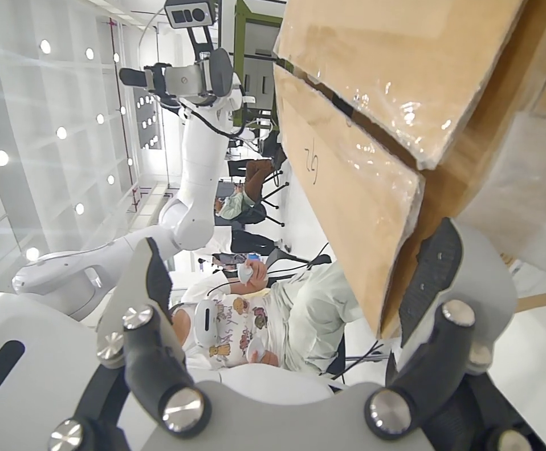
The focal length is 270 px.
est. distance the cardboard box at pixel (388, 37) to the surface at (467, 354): 0.126 metres
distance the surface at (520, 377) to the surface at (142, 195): 7.827 metres
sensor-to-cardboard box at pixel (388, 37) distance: 0.112 metres
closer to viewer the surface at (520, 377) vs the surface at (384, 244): the surface at (384, 244)
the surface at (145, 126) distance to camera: 6.491 metres
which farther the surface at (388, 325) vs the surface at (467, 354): the surface at (388, 325)
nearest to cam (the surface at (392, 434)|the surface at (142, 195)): the surface at (392, 434)
